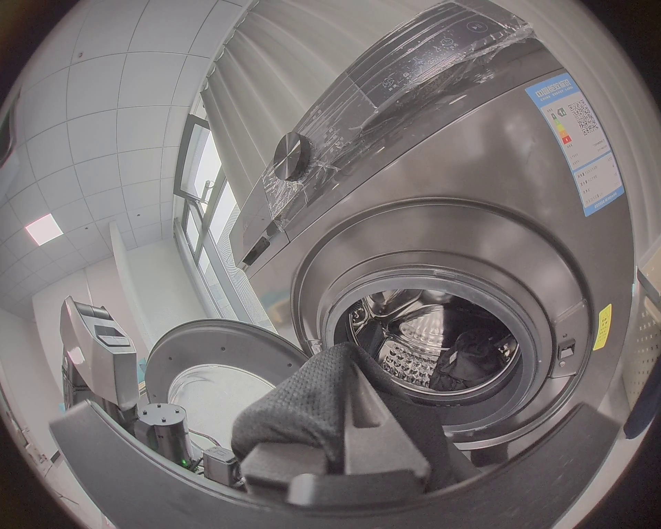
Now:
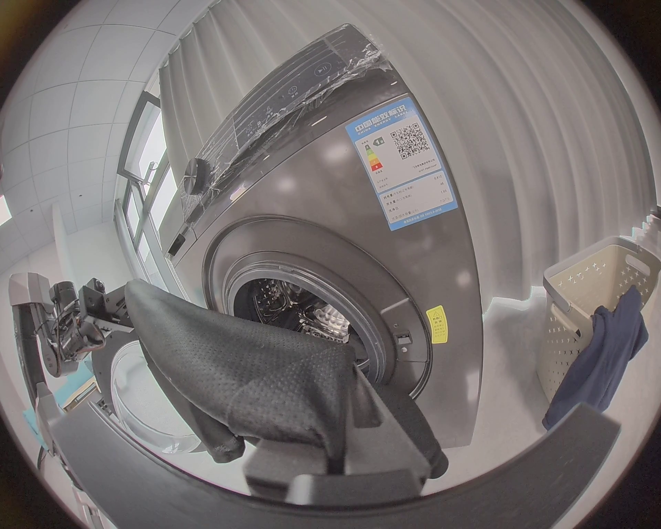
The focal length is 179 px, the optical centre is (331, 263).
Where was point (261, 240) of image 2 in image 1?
[403, 235]
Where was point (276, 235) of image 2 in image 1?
[433, 227]
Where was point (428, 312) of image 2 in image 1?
[601, 313]
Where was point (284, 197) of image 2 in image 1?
[456, 169]
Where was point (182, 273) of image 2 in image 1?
[261, 287]
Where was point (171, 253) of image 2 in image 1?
[247, 262]
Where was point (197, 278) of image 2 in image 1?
[284, 293]
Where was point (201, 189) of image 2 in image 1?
[304, 172]
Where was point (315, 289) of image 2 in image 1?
[487, 300]
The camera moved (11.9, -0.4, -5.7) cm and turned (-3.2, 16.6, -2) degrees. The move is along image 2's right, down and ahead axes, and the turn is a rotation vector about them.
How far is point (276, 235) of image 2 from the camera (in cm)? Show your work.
In image 1: (433, 227)
Lens distortion: too large to triangulate
Estimated depth ≈ 22.5 cm
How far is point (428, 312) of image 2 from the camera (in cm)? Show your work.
In image 1: (601, 313)
Lens distortion: too large to triangulate
Estimated depth ≈ 18.1 cm
